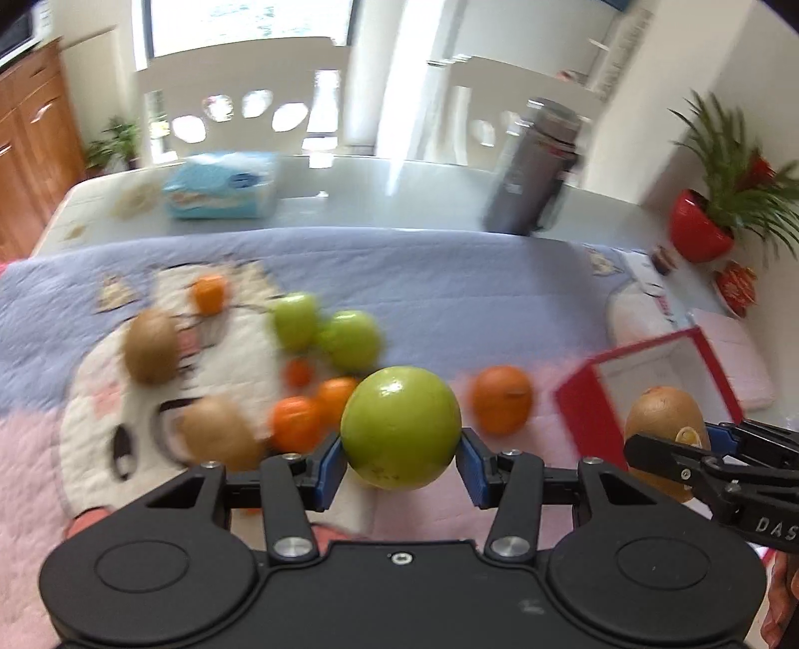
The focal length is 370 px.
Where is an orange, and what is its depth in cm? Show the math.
Pixel: (500, 397)
Opposite edges: (501, 366), (501, 435)
Apparent size = 435 - 366 = 69 px
Actual size ≈ 5.5 cm
Depth = focal length × actual size / apparent size = 370 × 5.5 / 69 = 29.5 cm
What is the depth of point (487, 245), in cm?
40.5
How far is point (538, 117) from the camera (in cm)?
32.9
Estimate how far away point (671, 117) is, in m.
0.487
